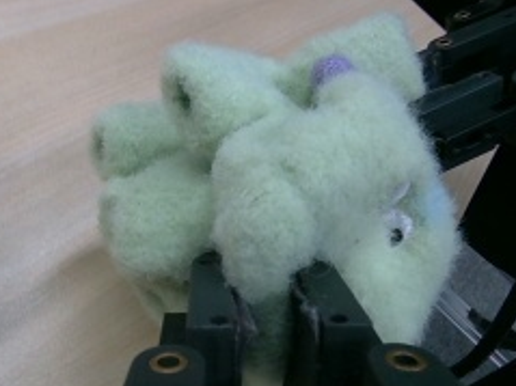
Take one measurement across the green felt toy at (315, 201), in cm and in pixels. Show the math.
Physical size ~ 6.5 cm
Opposite edges: (111, 250), (436, 173)
Size in pixels = sqrt((436 - 111)**2 + (250 - 173)**2) = 334 px
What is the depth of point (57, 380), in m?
0.126
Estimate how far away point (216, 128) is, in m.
0.088
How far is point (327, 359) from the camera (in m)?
0.065
